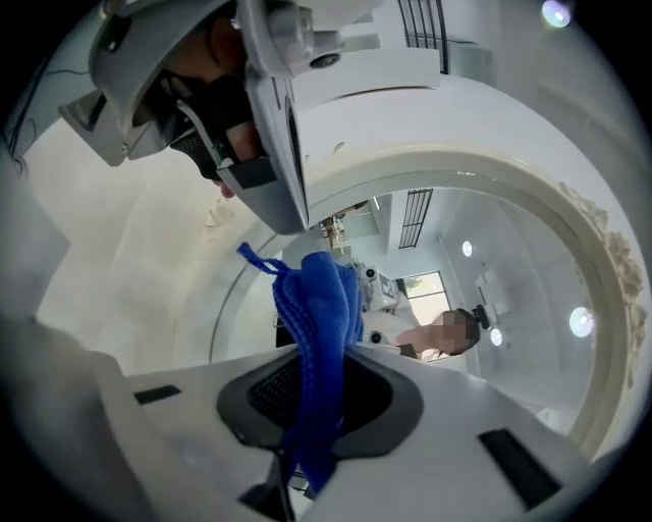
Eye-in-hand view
Input: Guess how far the surface at (350, 360) is from the lens. Report lengths in cm. Format: JSON
Output: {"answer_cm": 7.8}
Input: Kindly provide the distance between the surface at (277, 226) and the surface at (254, 137). Report lengths in cm. Format: JSON
Output: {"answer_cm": 6.0}
Input: Where along the depth axis is the surface at (324, 344), counting from the camera (cm)? Format: JSON
Output: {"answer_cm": 8.2}
Input: I need the actual distance from the surface at (299, 386) to the surface at (350, 360), not the on-screen one. Report lengths in cm. Format: JSON
Output: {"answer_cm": 3.7}
Input: How distant is the surface at (234, 246) from the surface at (317, 407) (cm)? Format: JSON
Output: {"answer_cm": 19.9}
Input: How far away from the viewer does the surface at (277, 226) sit (cm)? Format: JSON
Output: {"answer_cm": 10.2}
Input: Work out how far the surface at (299, 386) is from the camera's viewpoint. Report lengths in cm. Format: JSON
Output: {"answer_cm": 7.8}
